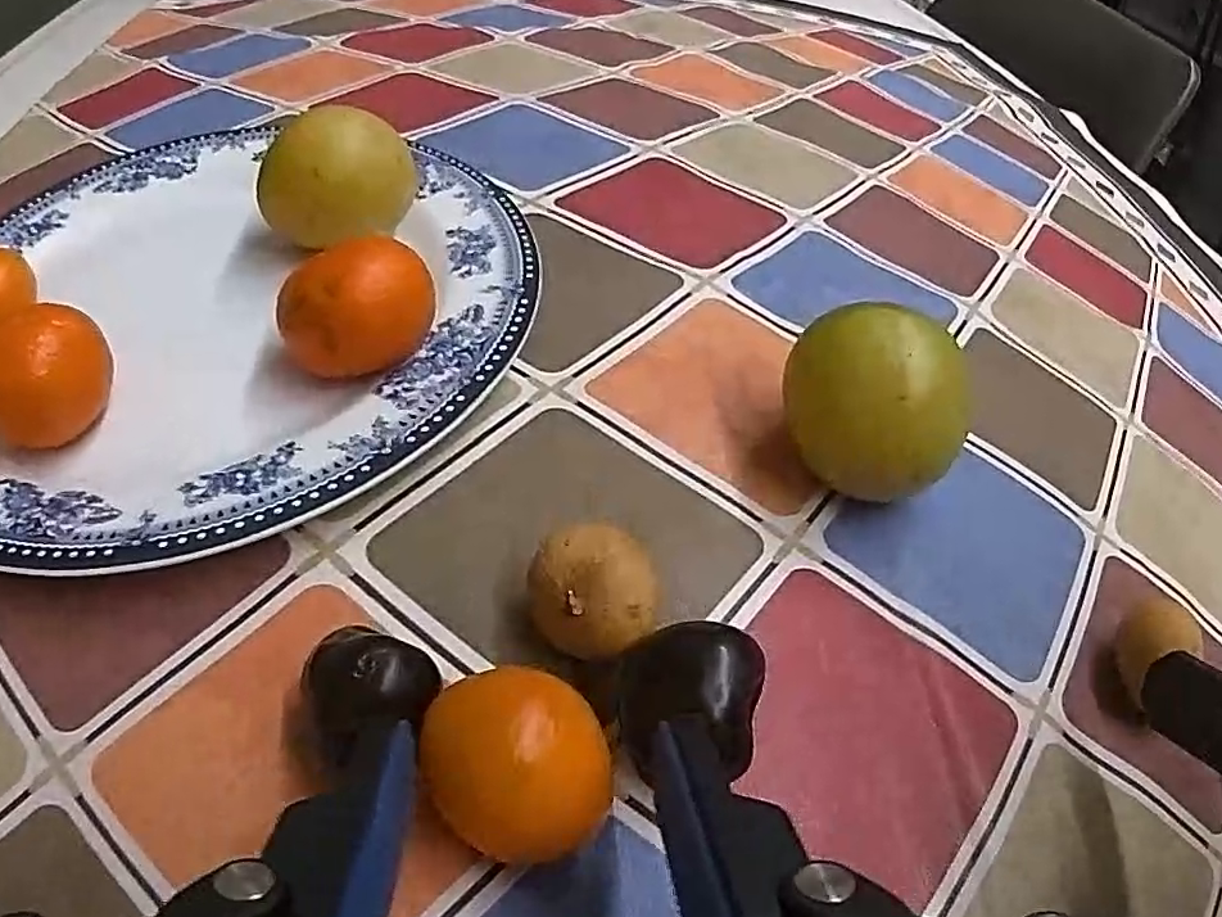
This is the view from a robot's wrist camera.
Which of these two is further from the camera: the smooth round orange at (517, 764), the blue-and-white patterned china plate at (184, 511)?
the blue-and-white patterned china plate
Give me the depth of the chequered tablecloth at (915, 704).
15.8 centimeters
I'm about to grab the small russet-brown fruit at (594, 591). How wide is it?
2.6 centimeters
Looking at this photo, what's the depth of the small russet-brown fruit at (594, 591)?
14.5 centimeters
